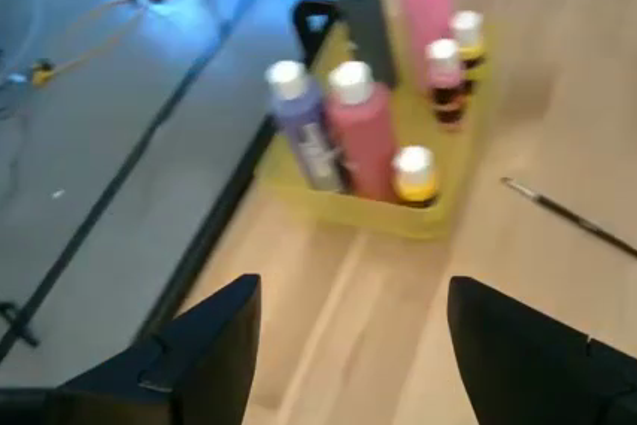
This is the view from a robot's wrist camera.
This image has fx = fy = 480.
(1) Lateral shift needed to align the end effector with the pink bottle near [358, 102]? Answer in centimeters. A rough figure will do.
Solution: Right 3 cm.
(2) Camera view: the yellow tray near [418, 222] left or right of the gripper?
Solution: Right.
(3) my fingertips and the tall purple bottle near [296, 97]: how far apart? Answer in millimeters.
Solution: 313 mm.
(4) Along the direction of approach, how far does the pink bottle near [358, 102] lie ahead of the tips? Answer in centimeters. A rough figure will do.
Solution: 29 cm.
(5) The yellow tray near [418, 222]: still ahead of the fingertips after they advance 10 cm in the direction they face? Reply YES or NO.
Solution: YES.
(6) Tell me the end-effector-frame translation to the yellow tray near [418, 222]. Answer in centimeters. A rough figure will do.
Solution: Right 9 cm, down 10 cm and forward 30 cm.
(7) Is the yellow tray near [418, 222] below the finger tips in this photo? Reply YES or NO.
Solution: NO.
